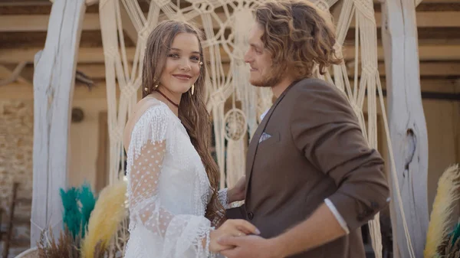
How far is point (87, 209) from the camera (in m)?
3.018
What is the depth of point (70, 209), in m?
3.010
